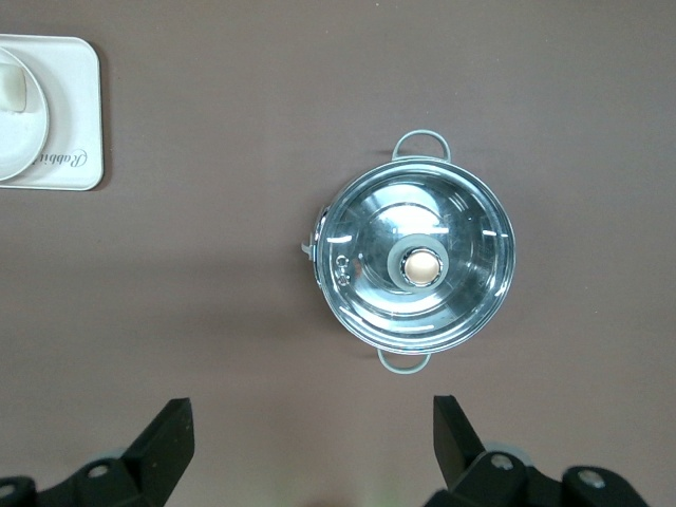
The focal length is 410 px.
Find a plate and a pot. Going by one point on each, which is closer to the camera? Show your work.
Plate: at (24, 131), depth ~ 61.6 cm
Pot: at (412, 252), depth ~ 45.0 cm
Comparison: 45.0 < 61.6
Closer to the camera: pot
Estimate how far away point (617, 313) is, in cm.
63.5
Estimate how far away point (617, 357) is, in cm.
64.6
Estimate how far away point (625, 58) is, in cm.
58.2
